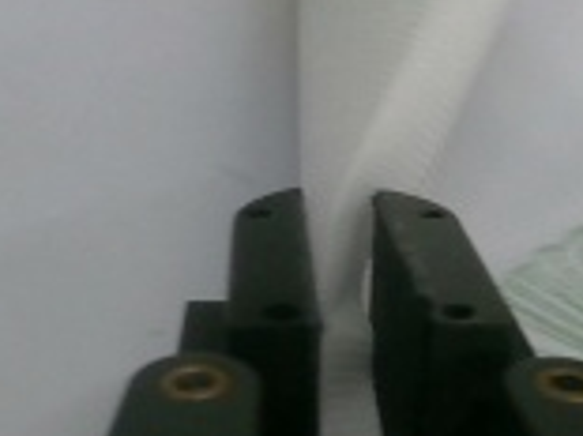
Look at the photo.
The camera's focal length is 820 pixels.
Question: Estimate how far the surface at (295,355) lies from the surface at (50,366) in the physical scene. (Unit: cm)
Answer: 4.9

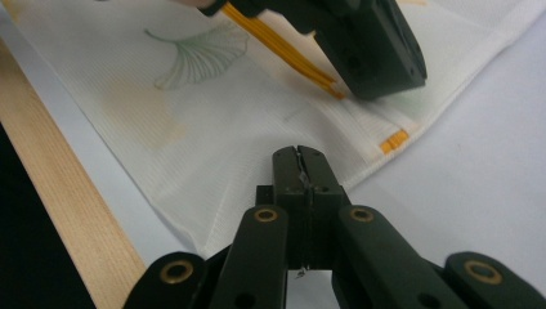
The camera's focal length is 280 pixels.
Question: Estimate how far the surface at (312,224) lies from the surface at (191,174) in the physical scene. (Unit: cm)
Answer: 7.6

